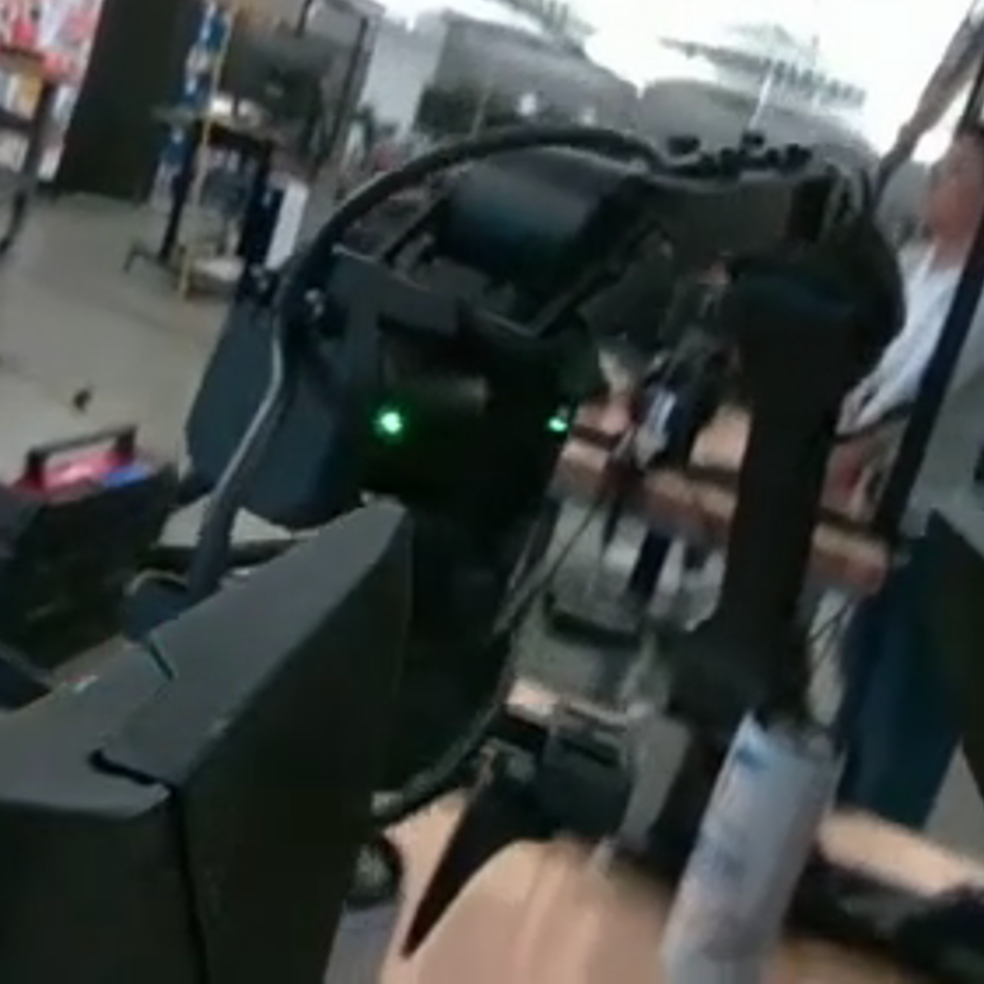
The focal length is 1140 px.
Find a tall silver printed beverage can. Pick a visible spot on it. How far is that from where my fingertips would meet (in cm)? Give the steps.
Where the fingertips would meet: pixel (683, 561), depth ≈ 11.0 cm
Tall silver printed beverage can: pixel (768, 796), depth ≈ 58.7 cm
Ahead = object depth - fingertip depth = 58.7 - 11.0 = 47.7 cm
Right of the fingertips ≈ 8.9 cm
Down from the fingertips ≈ 20.6 cm
Total distance = √(ahead² + right² + down²) = √(47.7² + 8.9² + 20.6²) = 52.7 cm
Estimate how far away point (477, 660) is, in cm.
37.5
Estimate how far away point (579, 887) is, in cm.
68.2
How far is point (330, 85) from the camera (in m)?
5.30
